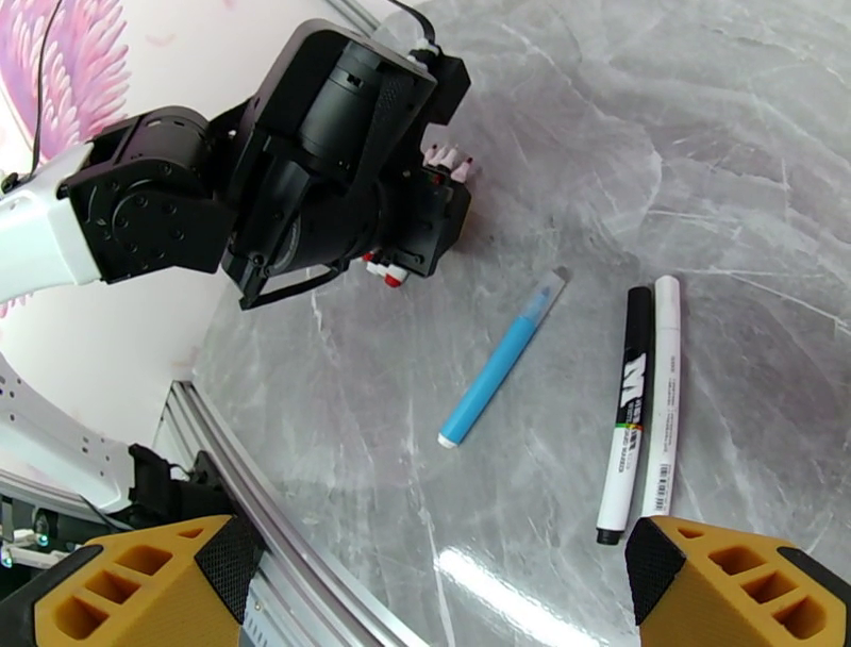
> Is it true that advancing the gripper 10 in would make its fingertips overshoot the blue pen located at x=551, y=286? Write 1 for yes and 0 for no.
1
> Say right or left: where is the blue pen located at x=551, y=286 relative to the gripper jaws in the photo?
right
> Looking at the image, are the gripper's fingertips to the left or to the right of the white pen located at x=666, y=367?
left
